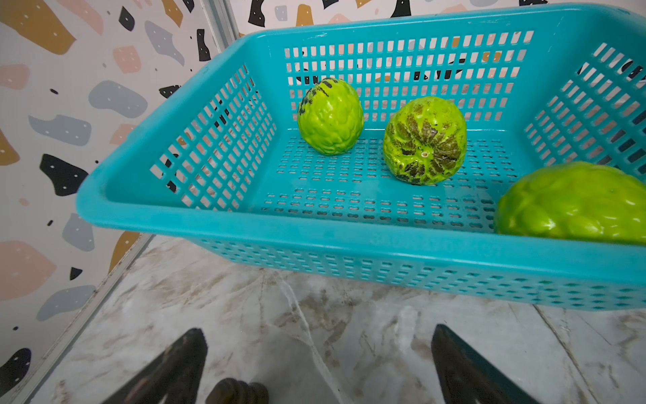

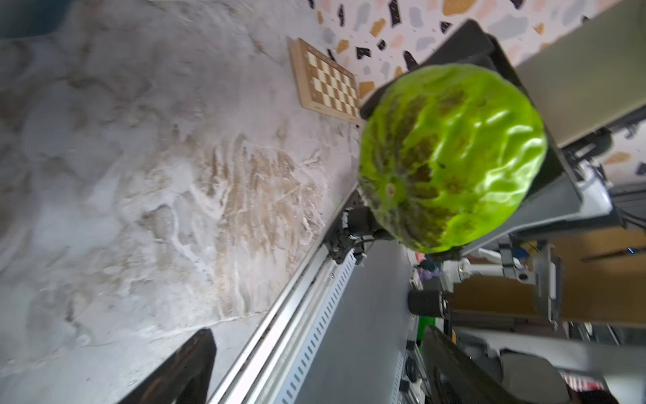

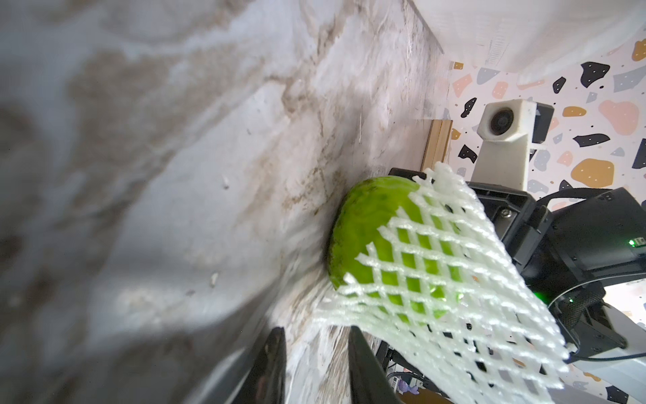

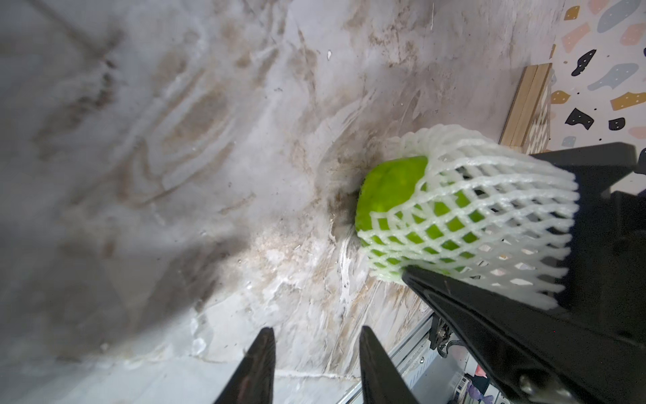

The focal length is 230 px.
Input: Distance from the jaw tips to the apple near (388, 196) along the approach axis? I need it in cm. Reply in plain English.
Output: It's 5.6 cm.
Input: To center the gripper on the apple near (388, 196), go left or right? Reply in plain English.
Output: Hmm, right.
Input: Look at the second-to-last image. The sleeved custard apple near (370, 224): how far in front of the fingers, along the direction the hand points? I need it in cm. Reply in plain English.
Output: 2.6 cm from the fingertips.
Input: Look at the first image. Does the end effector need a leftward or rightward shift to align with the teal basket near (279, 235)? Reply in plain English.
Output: The answer is left.
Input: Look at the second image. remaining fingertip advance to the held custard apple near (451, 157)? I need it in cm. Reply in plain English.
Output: 1.1 cm ahead.
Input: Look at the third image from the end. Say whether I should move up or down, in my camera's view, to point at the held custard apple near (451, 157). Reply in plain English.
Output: The answer is up.
